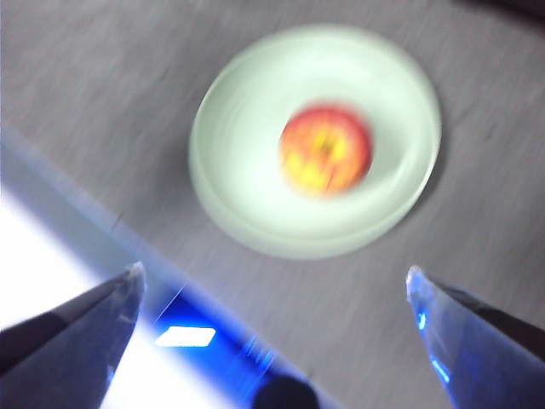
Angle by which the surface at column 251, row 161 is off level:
3 degrees
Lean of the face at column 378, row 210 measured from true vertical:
58 degrees
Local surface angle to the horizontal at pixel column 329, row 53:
37 degrees
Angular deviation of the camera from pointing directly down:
19 degrees
